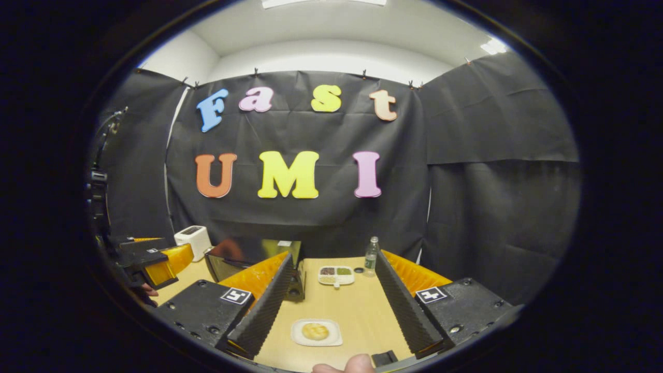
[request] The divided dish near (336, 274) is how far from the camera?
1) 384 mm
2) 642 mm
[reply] 2)
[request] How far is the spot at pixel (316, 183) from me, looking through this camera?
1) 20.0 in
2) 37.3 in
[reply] 2)
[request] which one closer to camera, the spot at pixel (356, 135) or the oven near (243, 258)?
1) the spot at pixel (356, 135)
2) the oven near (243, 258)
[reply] 2)
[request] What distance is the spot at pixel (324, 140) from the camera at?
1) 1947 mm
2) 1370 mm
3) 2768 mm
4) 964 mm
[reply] 4)
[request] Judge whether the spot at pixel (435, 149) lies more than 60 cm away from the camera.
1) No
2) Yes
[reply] 2)
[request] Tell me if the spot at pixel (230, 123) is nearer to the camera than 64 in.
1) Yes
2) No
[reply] 1)
